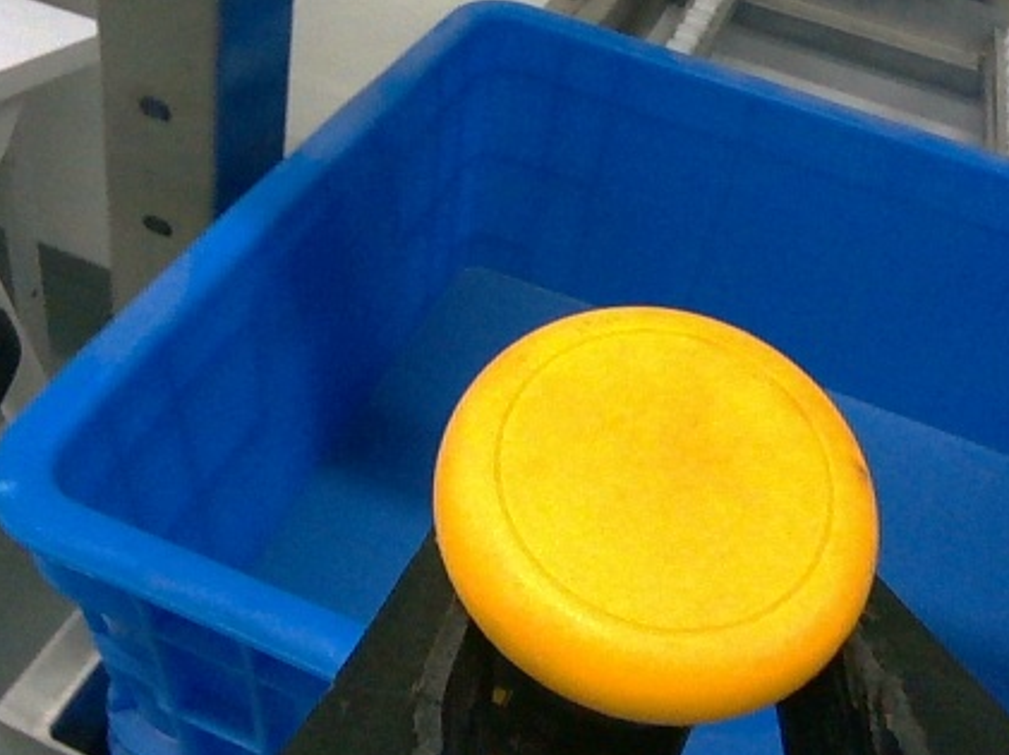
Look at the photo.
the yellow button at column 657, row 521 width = 3.5 cm
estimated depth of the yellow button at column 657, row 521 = 7.3 cm
